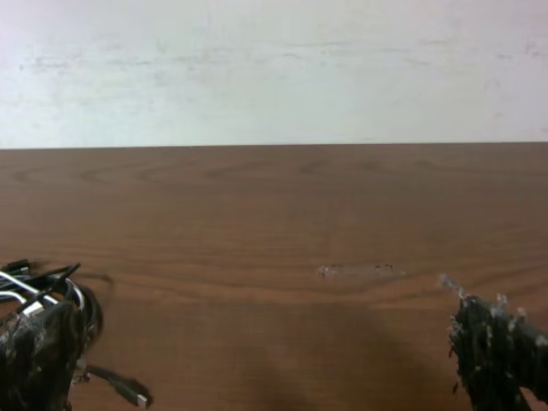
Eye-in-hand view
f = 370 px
| the surface at <488, 217> distance from viewpoint (inches) | 16.5 |
| est. distance the surface at <488, 217> to the surface at <340, 348> (inches) | 9.9 |
| farther from lens, the surface at <340, 348> or the surface at <480, 138> | surface at <480, 138> |
| range to the surface at <378, 70> (inches) | 21.5 |
| range the surface at <378, 70> to the surface at <530, 224> (inches) | 11.3 |
